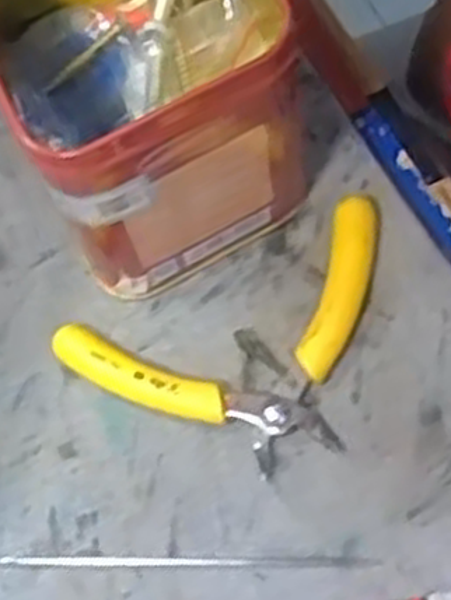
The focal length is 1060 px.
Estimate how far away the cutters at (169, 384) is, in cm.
31.8
